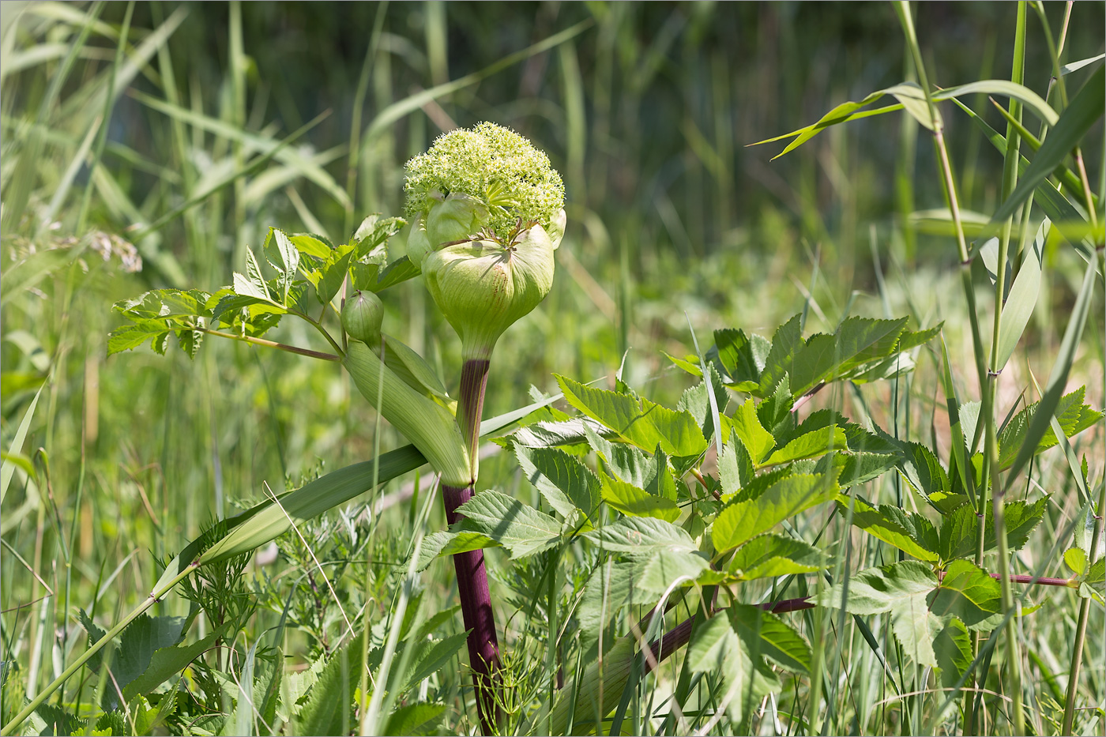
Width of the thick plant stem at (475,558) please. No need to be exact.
2 cm
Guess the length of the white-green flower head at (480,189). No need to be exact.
10 cm
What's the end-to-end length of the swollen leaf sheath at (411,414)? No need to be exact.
12 cm
